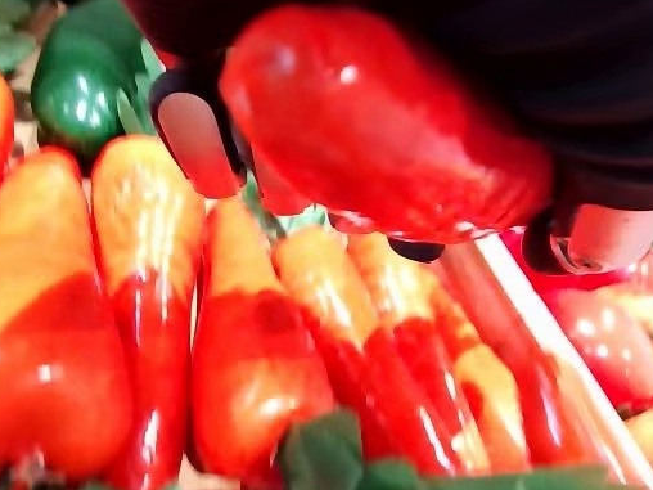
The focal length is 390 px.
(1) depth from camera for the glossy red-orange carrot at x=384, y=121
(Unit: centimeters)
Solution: It's 5.0 centimeters away.
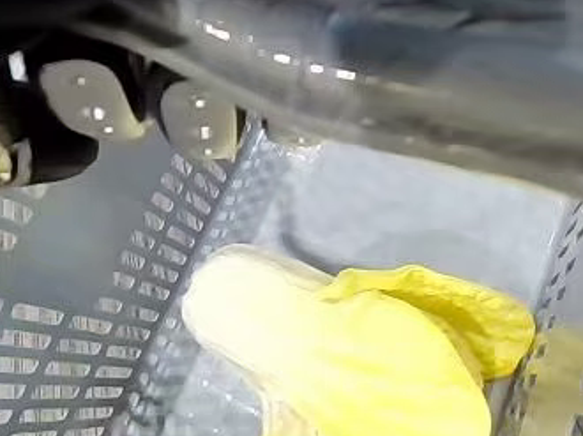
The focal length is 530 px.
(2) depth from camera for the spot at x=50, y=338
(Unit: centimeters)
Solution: It's 27.4 centimeters away.
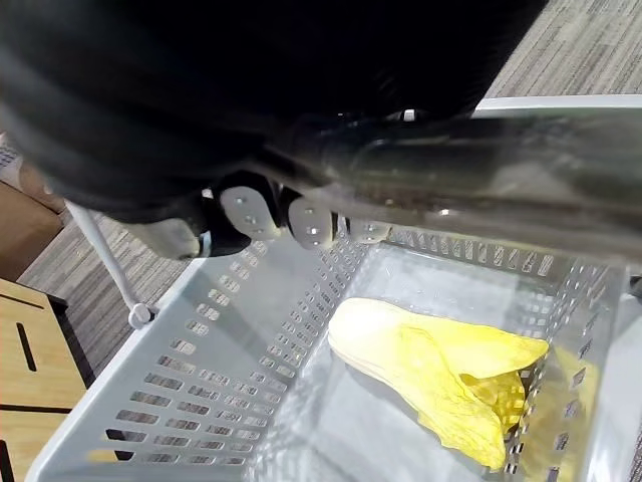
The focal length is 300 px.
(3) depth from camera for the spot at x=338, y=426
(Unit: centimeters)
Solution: It's 27.4 centimeters away.
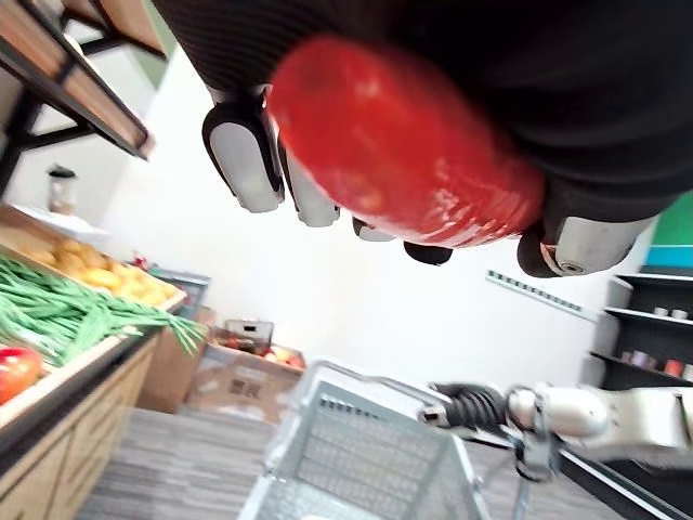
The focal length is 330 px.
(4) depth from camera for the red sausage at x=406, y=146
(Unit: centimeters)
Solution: It's 5.5 centimeters away.
